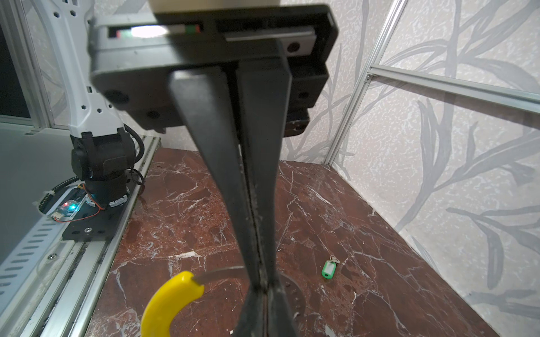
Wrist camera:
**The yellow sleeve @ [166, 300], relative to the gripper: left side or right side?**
left

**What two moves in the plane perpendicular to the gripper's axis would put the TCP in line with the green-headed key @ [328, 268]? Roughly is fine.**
right: 14 cm, down: 27 cm

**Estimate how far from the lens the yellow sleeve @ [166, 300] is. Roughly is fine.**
10 cm

